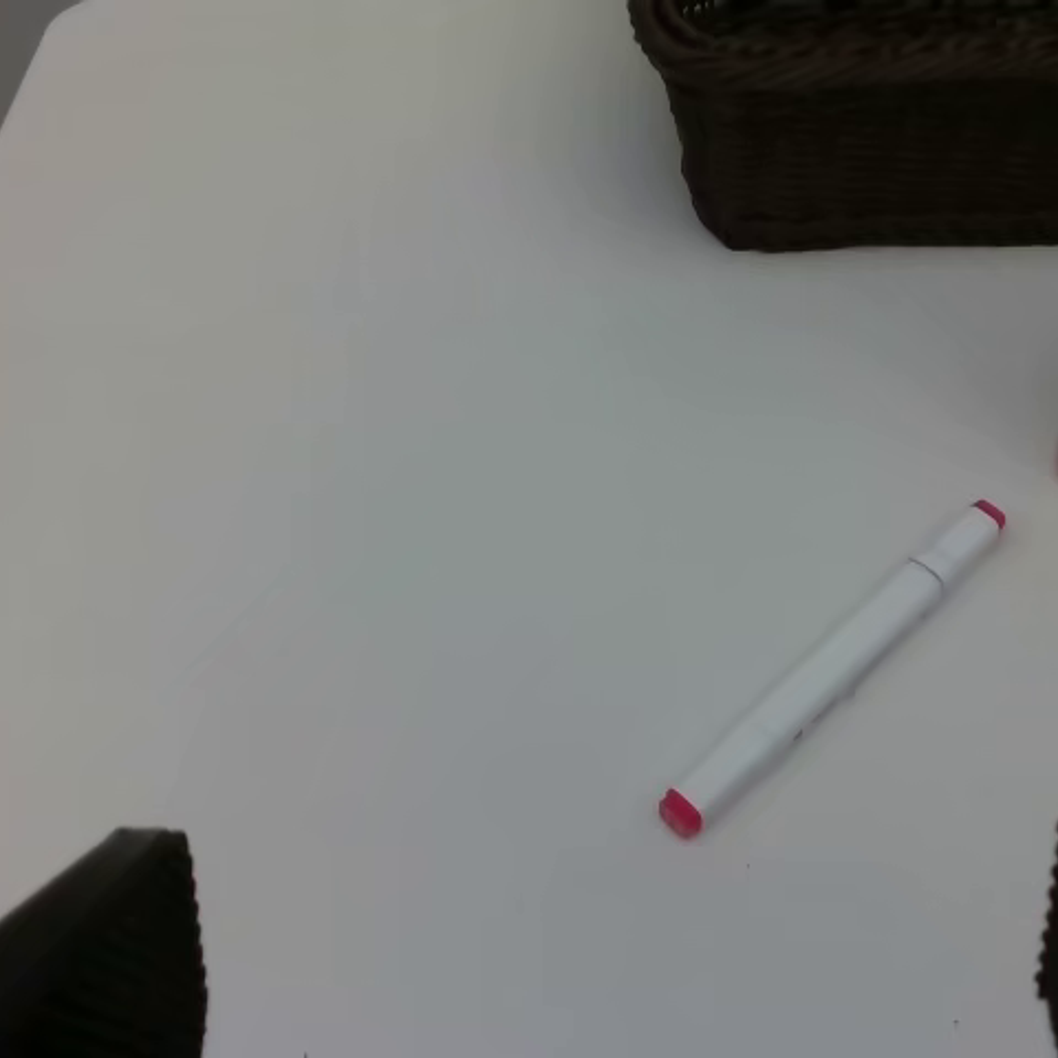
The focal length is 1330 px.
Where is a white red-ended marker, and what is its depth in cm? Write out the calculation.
Location: (834, 668)
Opposite edges: (815, 649), (851, 687)
Apparent span = sqrt((851 - 815)^2 + (687 - 649)^2) = 52 px
Real span: about 1.5 cm
Distance = focal length * real span / apparent span = 1330 * 1.5 / 52 = 38.4 cm
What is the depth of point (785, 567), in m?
0.419
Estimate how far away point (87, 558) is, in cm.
43.4
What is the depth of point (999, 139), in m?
0.450
